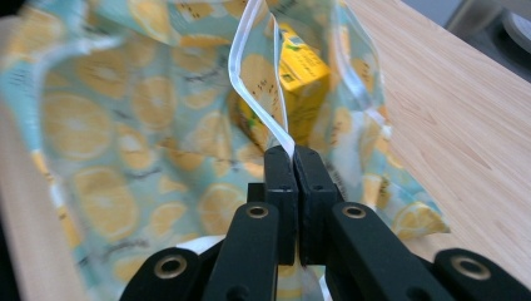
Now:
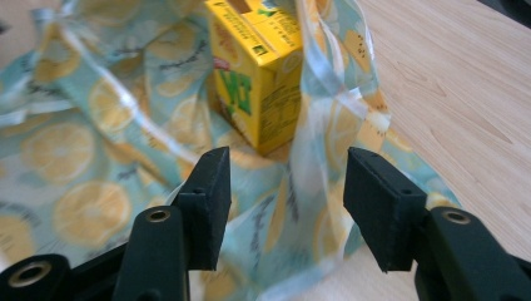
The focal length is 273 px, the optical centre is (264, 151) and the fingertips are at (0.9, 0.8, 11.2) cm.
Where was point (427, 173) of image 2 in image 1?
[415, 187]
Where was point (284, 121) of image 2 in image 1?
[297, 135]
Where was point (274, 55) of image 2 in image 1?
[299, 83]
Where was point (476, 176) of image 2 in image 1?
[459, 195]
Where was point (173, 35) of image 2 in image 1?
[197, 49]
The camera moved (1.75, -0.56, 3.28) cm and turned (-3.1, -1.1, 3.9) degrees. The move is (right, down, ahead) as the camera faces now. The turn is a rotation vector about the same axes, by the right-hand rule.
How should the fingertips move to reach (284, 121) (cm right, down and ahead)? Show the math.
In image 1: (297, 135)
Lens distortion: small
With the camera's turn undone = (297, 135) rotated by (3.1, 1.1, -3.9) degrees = (301, 118)
Shift in x = 301 - 284 = 17 px
Pixels from centre = 301 - 264 = 37 px
Depth = (focal length × move right - pixels from centre × move ahead) / shift = (273 × 1.75 - 37 × 3.28) / 17 = (477.75 - 121.36) / 17 = 356.39 / 17 = 21.0 cm
Right of the camera = (x - centre x) × depth / focal length = (284 - 264) × 21.0 / 273 = 1.5 cm
Down from the camera = (y - centre y) × depth / focal length = (121 - 151) × 21.0 / 273 = -2.3 cm
From the fingertips = (right, down, depth) - fingertips = (1.5, -2.3, 21.0) - (0.9, 0.8, 11.2) = (0.6, -3.1, 9.8) cm
Would the fingertips close on that exact spot? no
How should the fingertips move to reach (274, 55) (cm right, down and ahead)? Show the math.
In image 1: (299, 83)
Lens distortion: small
With the camera's turn undone = (299, 83) rotated by (3.1, 1.1, -3.9) degrees = (300, 64)
Shift in x = 300 - 274 = 26 px
Pixels from centre = 300 - 264 = 36 px
Depth = (focal length × move right - pixels from centre × move ahead) / shift = (273 × 1.75 - 36 × 3.28) / 26 = (477.75 - 118.08) / 26 = 359.67 / 26 = 13.8 cm
Right of the camera = (x - centre x) × depth / focal length = (274 - 264) × 13.8 / 273 = 0.5 cm
Down from the camera = (y - centre y) × depth / focal length = (55 - 151) × 13.8 / 273 = -4.9 cm
From the fingertips = (right, down, depth) - fingertips = (0.5, -4.9, 13.8) - (0.9, 0.8, 11.2) = (-0.4, -5.7, 2.6) cm
Would the fingertips close on that exact spot? no
